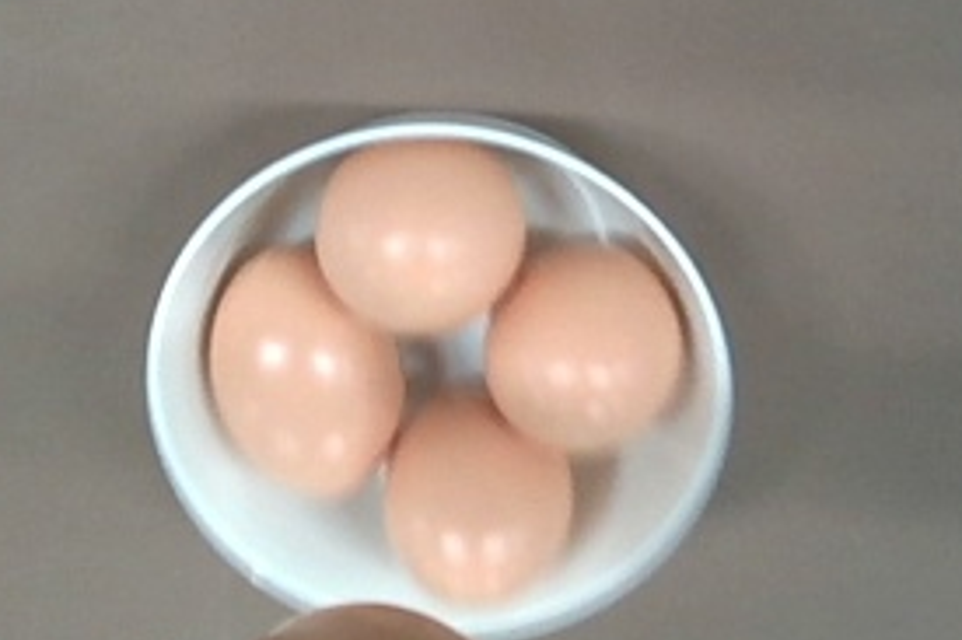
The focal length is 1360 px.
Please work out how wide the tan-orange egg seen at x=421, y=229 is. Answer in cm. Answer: 4.0 cm
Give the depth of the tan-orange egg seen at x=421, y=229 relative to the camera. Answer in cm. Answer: 25.5 cm
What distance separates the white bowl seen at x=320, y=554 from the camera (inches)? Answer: 12.0 in
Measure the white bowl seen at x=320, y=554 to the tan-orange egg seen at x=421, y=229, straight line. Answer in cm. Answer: 9.2 cm
